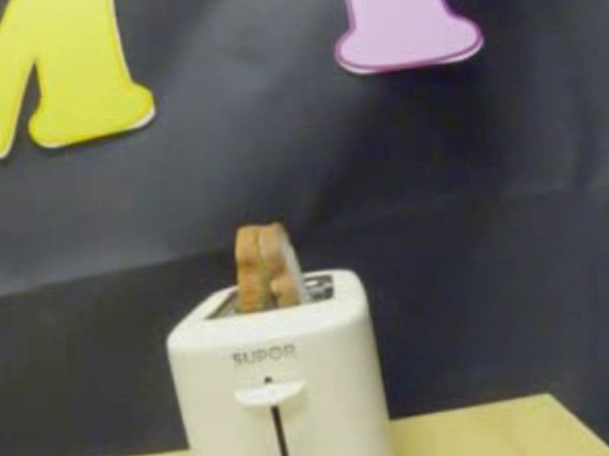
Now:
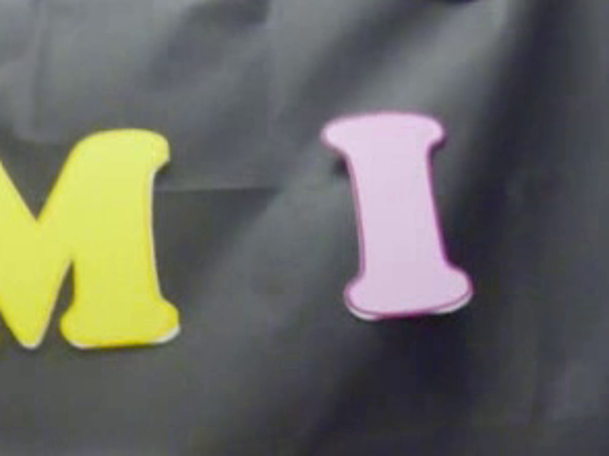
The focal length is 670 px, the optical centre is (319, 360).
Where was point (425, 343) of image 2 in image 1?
[437, 103]
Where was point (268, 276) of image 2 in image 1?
[247, 45]
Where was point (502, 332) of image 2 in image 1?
[528, 95]
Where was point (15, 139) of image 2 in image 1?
out of view
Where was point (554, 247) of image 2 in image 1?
[573, 4]
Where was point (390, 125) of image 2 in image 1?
out of view
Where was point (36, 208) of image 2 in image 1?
out of view
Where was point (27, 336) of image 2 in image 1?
out of view
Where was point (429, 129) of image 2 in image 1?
out of view
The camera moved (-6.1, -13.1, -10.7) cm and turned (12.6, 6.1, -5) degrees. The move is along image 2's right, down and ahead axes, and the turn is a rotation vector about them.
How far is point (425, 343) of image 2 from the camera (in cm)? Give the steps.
In image 1: (437, 103)
Lens distortion: too large to triangulate
Estimated depth ~ 86.3 cm
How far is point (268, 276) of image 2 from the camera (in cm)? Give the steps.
In image 1: (247, 45)
Lens distortion: too large to triangulate
Estimated depth ~ 83.5 cm
